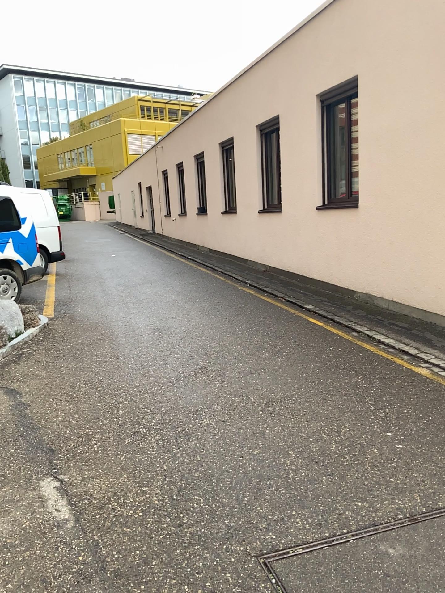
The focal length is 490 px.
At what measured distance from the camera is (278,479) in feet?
9.02

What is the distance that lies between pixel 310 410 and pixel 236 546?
1541mm

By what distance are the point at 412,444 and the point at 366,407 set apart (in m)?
0.57

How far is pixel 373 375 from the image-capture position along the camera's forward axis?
434 centimetres

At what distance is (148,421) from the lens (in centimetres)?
348

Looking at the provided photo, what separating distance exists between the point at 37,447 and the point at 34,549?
0.98m

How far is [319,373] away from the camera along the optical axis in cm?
438

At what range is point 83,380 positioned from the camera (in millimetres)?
4293

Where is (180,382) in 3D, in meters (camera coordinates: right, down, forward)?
(-0.35, 0.79, 4.21)

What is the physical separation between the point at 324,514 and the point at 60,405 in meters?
2.21

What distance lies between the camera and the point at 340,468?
284cm

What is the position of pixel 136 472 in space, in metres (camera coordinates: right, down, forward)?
(-0.49, 1.05, 2.84)

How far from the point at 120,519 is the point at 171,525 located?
10.4 inches

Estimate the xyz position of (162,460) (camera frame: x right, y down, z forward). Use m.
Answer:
(-0.36, 1.03, 2.96)

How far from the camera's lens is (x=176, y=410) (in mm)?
3668

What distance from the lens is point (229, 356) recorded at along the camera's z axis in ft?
15.8

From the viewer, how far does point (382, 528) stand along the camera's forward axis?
2330mm
